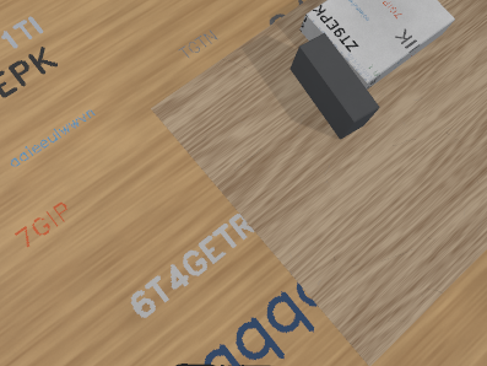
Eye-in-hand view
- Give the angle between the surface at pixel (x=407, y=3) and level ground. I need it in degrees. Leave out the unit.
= 0
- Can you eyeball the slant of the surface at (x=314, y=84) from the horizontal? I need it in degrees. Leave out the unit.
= 90
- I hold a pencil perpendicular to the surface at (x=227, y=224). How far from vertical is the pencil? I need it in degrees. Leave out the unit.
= 0
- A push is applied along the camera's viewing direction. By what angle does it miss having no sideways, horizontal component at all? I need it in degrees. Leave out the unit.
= 18
